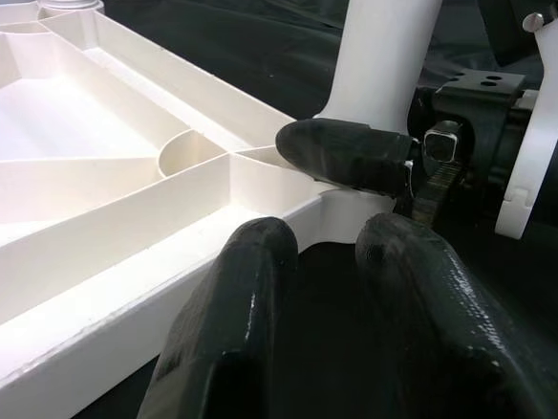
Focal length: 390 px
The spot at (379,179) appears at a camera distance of 16 cm.
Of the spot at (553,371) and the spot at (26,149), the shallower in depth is the spot at (553,371).
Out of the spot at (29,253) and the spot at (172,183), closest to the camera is the spot at (29,253).
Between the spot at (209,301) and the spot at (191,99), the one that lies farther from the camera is the spot at (191,99).
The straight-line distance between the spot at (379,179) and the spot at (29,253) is 13 cm.
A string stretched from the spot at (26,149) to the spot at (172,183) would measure 12 cm.
